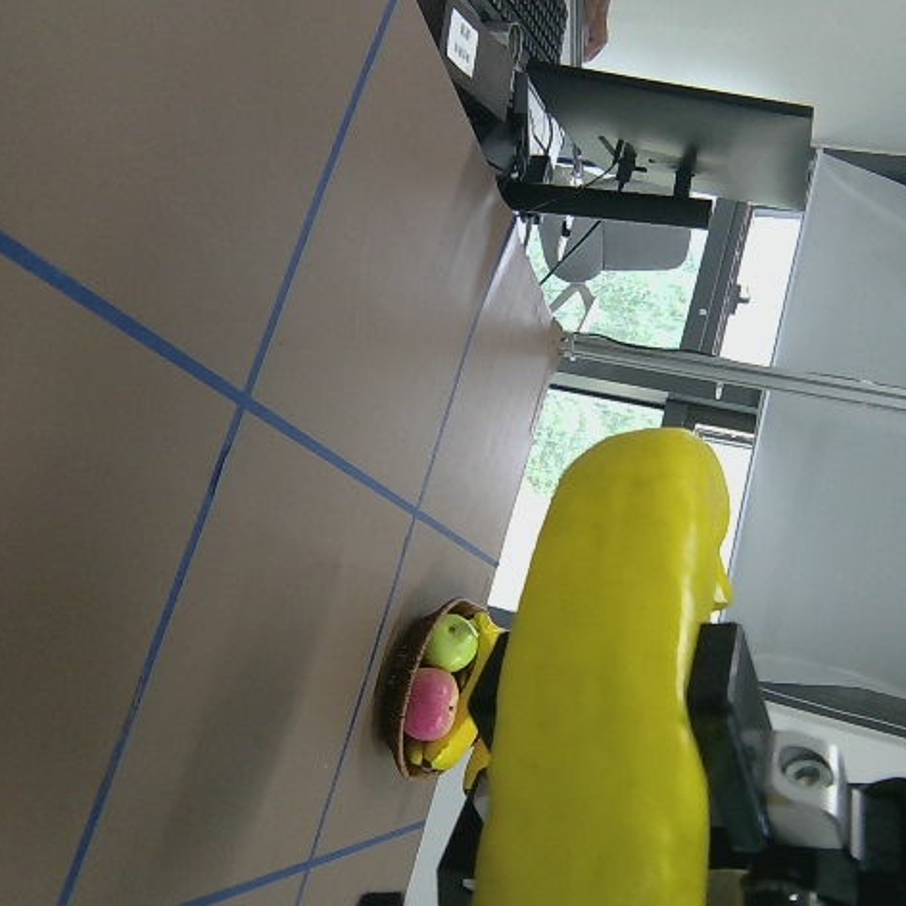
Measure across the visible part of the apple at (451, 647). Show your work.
True size ~ 6.8 cm
Edge pixels: (444, 669), (462, 616)
Size in pixels = sqrt((462 - 444)**2 + (669 - 616)**2) = 56 px
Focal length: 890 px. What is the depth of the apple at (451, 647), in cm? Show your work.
Distance from the camera = focal length * true size / size in pixels = 890 * 6.8 / 56 = 108.1 cm
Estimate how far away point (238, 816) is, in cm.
79.6
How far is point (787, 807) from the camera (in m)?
0.182
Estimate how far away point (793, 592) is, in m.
2.620
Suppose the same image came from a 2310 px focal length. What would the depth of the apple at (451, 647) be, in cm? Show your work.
Distance from the camera = focal length * true size / size in pixels = 2310 * 6.8 / 56 = 280.5 cm
